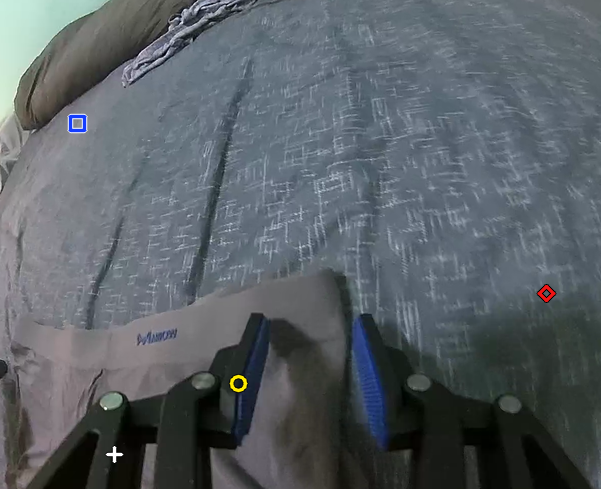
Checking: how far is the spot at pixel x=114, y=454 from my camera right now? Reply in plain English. Close to 1.9 in.
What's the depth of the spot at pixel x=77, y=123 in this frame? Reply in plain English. 20.7 in or so.
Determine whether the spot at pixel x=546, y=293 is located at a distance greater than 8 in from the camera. no
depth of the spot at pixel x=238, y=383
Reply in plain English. Estimated at 3.1 in.
